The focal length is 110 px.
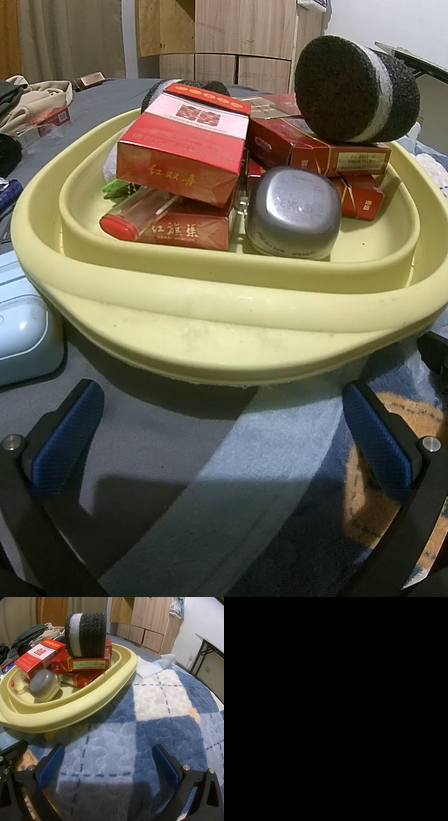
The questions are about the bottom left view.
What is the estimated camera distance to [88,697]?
0.12 metres

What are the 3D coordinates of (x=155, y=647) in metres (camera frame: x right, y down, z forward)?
(0.716, -1.001, 1.440)

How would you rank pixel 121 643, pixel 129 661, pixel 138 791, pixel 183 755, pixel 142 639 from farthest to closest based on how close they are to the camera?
pixel 142 639 → pixel 121 643 → pixel 129 661 → pixel 183 755 → pixel 138 791

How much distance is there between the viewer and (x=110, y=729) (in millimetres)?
154

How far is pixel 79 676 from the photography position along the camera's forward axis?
0.17 m

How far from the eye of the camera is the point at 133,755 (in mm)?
133

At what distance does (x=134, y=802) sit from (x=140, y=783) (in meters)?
0.03

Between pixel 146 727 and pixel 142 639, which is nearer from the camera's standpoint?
pixel 146 727

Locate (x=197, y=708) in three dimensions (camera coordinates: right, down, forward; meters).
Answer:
(0.195, -0.006, 0.188)

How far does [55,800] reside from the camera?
0.09 metres

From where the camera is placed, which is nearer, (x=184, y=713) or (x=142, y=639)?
(x=184, y=713)

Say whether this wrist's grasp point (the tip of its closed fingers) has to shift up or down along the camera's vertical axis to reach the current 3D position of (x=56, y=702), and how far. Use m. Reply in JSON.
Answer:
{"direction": "up", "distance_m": 0.056}

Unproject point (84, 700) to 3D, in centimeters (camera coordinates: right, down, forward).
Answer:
(-3.0, -0.9, 11.5)

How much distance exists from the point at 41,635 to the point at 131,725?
0.56 meters

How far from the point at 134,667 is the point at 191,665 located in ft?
6.42

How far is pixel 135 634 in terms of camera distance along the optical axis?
156.1cm

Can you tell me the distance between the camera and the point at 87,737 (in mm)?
145

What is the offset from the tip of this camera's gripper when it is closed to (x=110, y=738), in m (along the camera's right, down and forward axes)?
(0.003, -0.005, 0.020)

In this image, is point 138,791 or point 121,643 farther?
point 121,643

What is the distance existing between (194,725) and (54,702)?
244mm

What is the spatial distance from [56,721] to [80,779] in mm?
78

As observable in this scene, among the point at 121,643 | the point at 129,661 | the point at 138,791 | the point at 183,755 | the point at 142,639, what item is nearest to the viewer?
the point at 138,791

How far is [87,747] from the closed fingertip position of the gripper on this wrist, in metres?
0.03

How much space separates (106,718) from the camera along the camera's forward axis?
6.49 inches

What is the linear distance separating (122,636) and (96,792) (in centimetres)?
227.5

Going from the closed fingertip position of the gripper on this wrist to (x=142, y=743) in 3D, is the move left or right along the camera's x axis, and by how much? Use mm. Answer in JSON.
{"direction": "right", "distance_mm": 50}

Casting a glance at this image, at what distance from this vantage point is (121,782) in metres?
0.11
